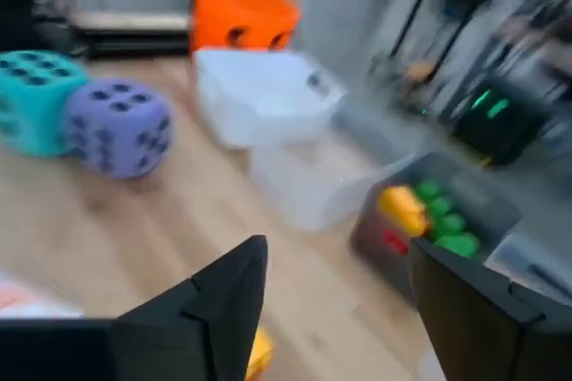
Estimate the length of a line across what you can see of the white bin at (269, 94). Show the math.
Actual size: about 21.2 cm
Edge pixels: (197, 98), (340, 98)
Apparent size = 340 - 197 = 143 px
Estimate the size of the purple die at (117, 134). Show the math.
Actual size: about 10.4 cm
Edge pixels: (117, 78), (117, 177)
Apparent size = 177 - 78 = 99 px
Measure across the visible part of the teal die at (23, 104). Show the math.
Actual size: about 10.4 cm
Edge pixels: (10, 148), (40, 50)
Apparent size = sqrt((40 - 10)^2 + (148 - 50)^2) = 102 px
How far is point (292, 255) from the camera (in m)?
0.372
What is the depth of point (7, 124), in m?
0.339
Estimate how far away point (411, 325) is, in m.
0.354
